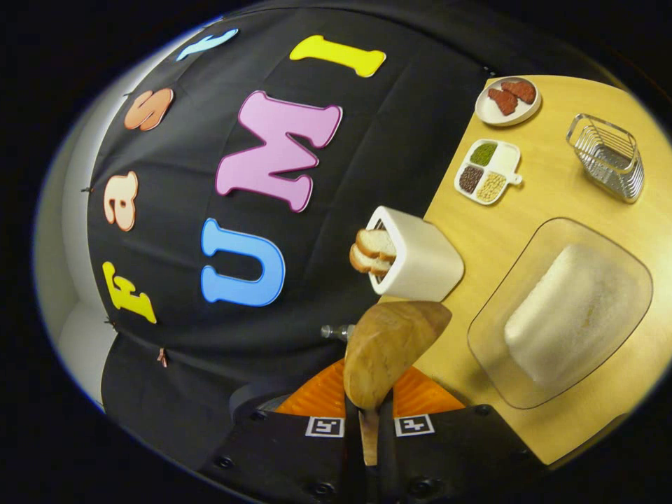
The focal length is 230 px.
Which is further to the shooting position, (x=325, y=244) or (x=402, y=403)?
(x=325, y=244)

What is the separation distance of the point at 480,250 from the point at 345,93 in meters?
0.590

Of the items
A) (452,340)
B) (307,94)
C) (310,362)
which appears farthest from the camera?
(310,362)

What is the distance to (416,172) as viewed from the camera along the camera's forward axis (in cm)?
60.7

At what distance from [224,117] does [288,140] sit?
0.235m

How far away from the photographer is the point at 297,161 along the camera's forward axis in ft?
1.860

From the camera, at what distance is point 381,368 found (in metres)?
0.083

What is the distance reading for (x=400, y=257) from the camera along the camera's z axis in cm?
36.1

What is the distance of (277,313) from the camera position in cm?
77.9

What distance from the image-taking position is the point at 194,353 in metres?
0.722

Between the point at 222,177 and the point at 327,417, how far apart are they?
0.666 metres

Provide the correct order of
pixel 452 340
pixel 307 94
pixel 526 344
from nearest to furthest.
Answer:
pixel 526 344 < pixel 452 340 < pixel 307 94

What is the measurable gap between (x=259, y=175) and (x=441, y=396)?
25.37 inches

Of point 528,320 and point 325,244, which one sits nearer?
point 528,320

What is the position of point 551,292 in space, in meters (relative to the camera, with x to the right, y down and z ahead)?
(0.270, 0.057, 0.180)

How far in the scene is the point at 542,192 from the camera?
238 mm

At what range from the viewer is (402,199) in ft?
2.106

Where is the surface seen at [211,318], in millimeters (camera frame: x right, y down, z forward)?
(-487, 279, 724)

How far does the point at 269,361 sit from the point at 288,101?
1.056 m

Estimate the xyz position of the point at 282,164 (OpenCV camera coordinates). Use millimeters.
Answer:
(-154, -271, 565)

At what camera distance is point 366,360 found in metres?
0.084

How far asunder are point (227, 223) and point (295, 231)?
0.699 feet

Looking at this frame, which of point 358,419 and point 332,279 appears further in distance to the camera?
point 332,279
